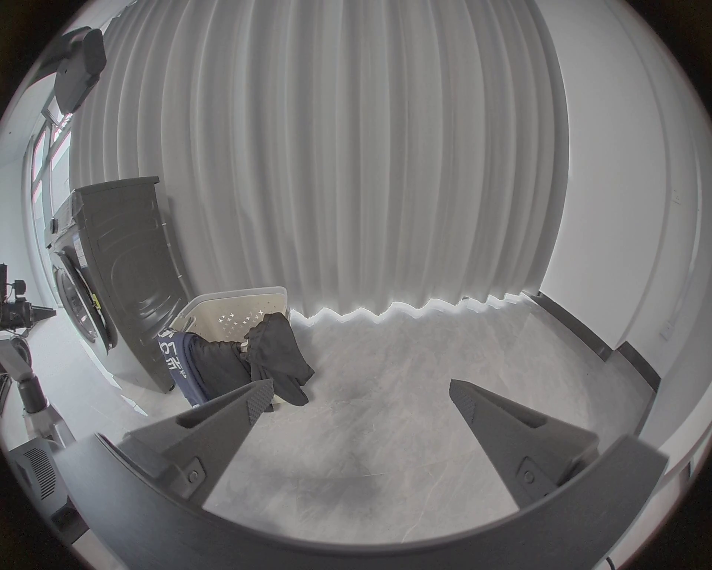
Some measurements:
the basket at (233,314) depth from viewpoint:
0.668 metres.
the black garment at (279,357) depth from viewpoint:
0.441 metres.
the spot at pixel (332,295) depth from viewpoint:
1.044 metres.
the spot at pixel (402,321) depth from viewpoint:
1.041 metres.
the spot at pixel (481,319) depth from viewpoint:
1.026 metres.
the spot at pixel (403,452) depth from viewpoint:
0.460 metres.
